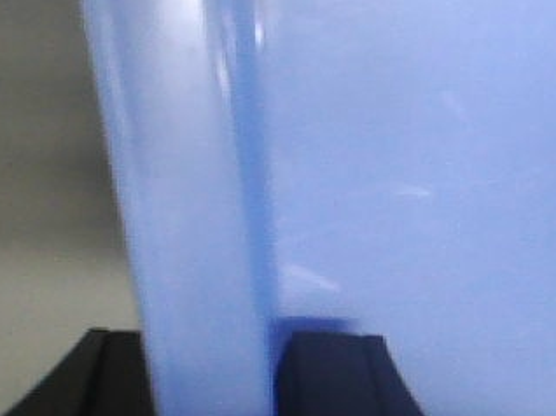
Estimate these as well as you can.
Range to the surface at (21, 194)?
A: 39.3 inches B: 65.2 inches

A

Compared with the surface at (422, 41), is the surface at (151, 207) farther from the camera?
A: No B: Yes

A

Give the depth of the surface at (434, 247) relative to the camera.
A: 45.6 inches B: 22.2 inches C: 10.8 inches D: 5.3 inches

D

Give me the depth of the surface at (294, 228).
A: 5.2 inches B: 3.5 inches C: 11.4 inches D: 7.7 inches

A

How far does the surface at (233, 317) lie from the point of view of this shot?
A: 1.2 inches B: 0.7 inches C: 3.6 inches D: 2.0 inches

C

